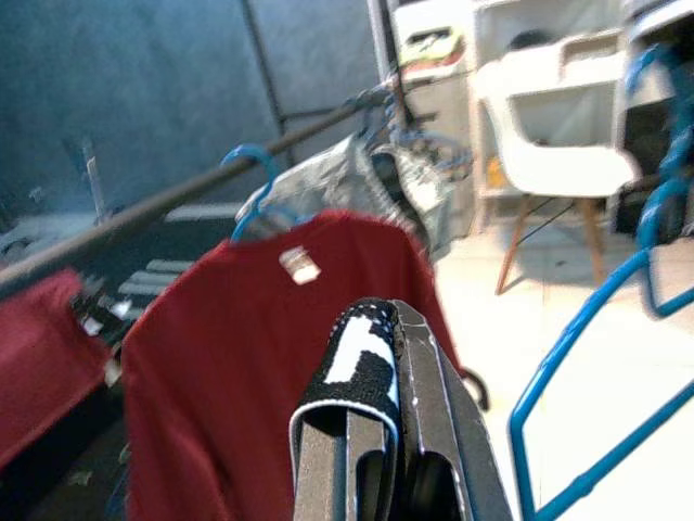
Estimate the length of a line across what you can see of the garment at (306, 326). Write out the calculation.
True size ≈ 46.6 cm
Edges: (128, 501), (404, 232)
Size in the image = √((404 - 128)² + (501 - 232)²) = 385 px
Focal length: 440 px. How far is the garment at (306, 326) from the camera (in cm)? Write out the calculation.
Depth = focal length · true size / size in the image = 440 · 46.6 / 385 = 53.3 cm
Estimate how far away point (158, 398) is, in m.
0.465
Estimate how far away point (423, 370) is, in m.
0.075
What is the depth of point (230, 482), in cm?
50.7
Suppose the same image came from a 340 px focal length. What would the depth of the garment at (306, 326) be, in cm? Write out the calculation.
Depth = focal length · true size / size in the image = 340 · 46.6 / 385 = 41.2 cm
